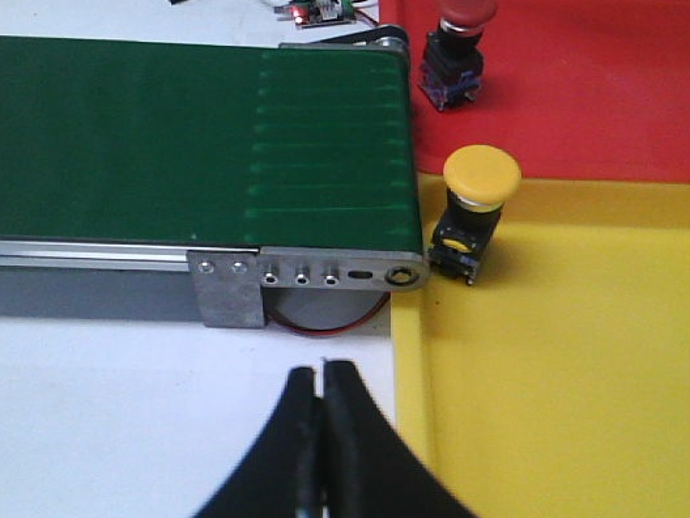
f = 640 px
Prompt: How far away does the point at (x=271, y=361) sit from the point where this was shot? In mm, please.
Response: 341 mm

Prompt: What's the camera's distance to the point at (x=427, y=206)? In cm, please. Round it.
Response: 39 cm

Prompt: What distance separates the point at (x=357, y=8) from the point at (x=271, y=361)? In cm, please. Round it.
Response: 32 cm

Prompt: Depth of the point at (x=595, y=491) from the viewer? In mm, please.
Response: 312 mm

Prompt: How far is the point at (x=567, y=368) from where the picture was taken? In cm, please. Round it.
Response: 35 cm

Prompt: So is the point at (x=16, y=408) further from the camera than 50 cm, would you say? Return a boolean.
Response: false

